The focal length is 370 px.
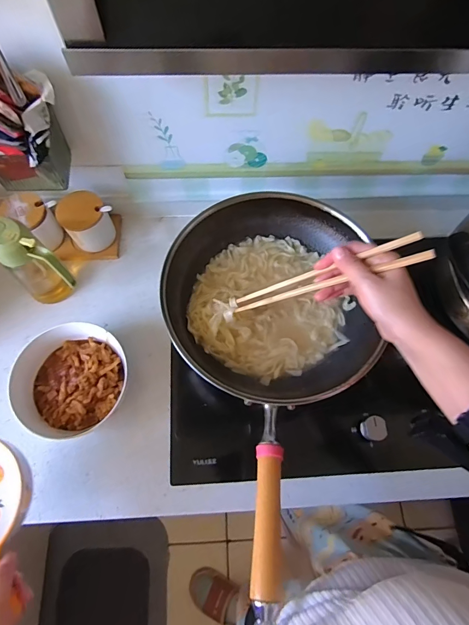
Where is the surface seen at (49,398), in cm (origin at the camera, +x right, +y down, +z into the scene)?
(-29.2, 13.5, 58.0)

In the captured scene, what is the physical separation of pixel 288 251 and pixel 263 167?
0.557 feet

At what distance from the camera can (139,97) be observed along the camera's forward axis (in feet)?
1.748

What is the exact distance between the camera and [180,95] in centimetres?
52.7

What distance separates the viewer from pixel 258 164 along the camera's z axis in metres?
0.660

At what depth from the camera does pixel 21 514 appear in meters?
0.431

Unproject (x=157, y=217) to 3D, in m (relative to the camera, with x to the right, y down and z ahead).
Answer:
(-0.157, -0.194, 0.750)

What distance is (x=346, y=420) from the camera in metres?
0.844

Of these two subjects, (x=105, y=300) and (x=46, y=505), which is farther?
(x=105, y=300)

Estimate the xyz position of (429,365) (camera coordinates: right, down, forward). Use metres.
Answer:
(0.191, 0.052, 0.360)

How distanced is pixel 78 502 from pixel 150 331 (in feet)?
0.919

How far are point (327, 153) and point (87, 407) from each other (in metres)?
0.585

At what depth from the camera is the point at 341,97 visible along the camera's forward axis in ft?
1.785

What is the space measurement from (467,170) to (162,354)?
2.160ft

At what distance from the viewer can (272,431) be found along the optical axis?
455 mm

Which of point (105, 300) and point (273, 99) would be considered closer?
point (273, 99)

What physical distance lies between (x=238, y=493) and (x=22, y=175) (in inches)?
23.03

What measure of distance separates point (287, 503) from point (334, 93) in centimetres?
62.0

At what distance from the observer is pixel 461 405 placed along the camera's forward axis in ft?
1.152

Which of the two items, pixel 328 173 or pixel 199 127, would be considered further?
pixel 328 173

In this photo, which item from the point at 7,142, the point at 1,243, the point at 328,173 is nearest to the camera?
the point at 7,142

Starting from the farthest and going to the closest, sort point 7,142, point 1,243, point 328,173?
point 328,173 > point 1,243 > point 7,142

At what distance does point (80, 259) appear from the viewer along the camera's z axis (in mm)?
714
